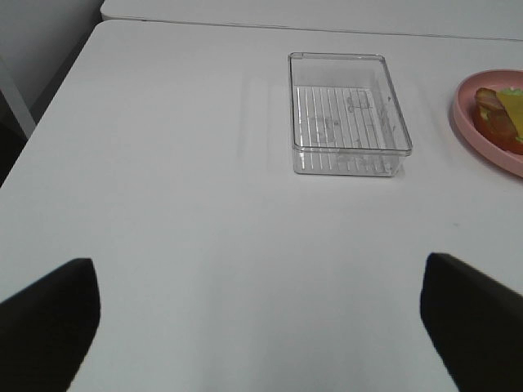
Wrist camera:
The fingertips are 24 cm off the table.
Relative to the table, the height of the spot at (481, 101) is 4 cm.
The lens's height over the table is 35 cm.
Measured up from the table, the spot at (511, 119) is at 4 cm.
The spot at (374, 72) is 3 cm above the table.
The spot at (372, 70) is 3 cm above the table.
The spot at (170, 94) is 0 cm above the table.
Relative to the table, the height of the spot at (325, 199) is 0 cm.
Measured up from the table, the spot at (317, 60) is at 4 cm.
